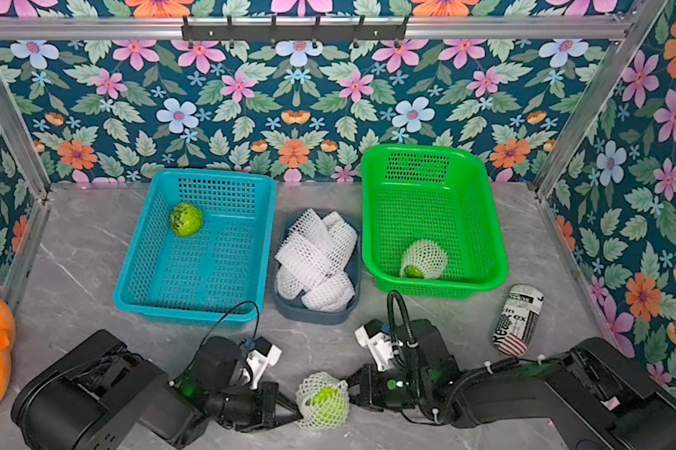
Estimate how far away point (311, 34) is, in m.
0.938
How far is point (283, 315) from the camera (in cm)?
100.2
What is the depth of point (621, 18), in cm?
93.7
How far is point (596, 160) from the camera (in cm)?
108.8
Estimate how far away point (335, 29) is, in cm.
92.8
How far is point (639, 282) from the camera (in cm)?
97.0
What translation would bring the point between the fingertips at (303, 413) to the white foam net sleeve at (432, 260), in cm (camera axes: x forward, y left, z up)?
12.2, -25.4, 25.0
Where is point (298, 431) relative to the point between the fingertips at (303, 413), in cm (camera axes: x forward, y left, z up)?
-0.5, 0.9, -2.8
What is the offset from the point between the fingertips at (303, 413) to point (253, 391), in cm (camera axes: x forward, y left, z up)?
-4.2, 8.2, 5.0
